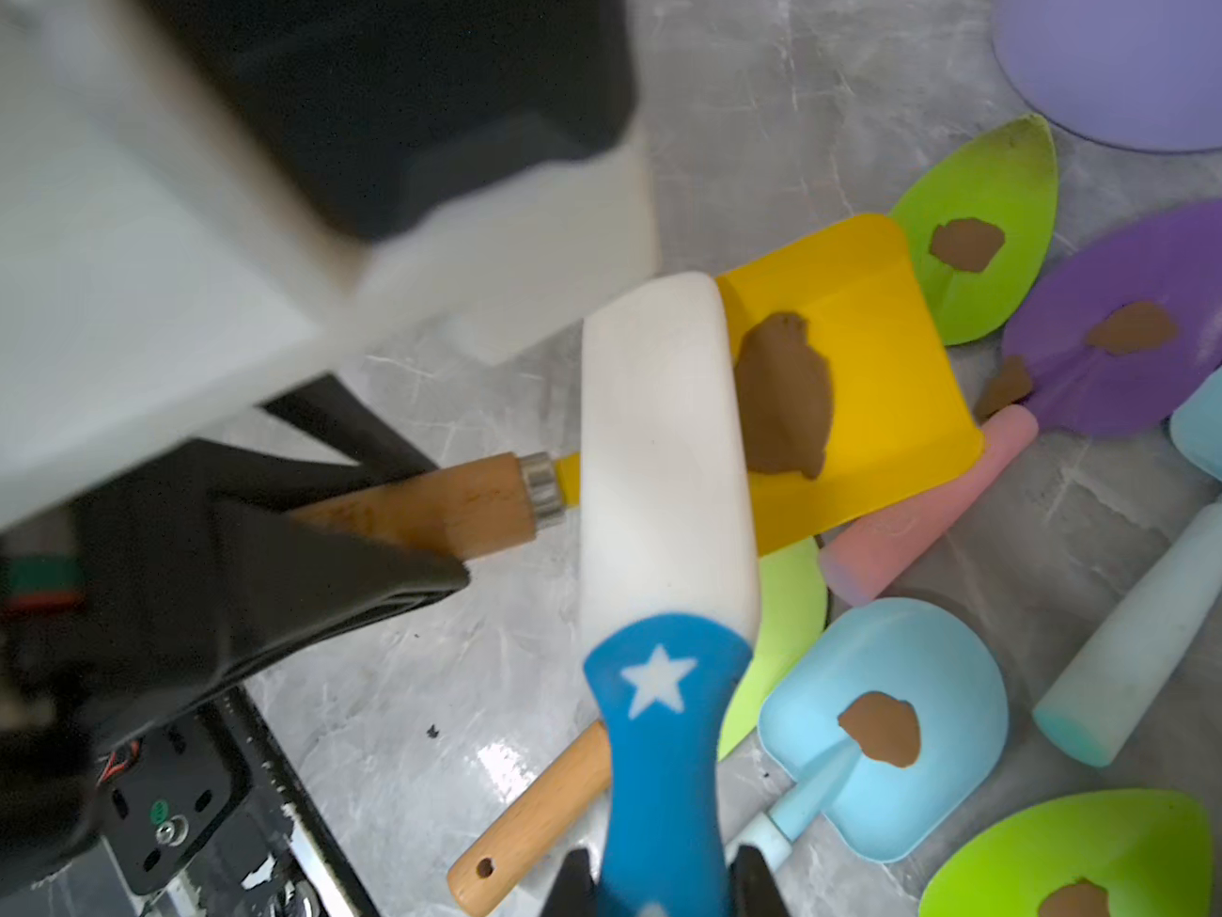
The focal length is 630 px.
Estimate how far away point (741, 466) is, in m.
0.125
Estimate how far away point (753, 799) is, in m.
0.255
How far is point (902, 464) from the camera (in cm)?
15.6
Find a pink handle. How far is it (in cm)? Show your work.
Position in the image: (893, 536)
Opposite edges: (831, 588), (1032, 413)
Size in pixels = sqrt((1032 - 831)^2 + (588 - 413)^2) = 267 px
Physical size: about 10.5 cm
Distance from the camera = focal length * physical size / size in pixels = 630 * 10.5 / 267 = 24.8 cm
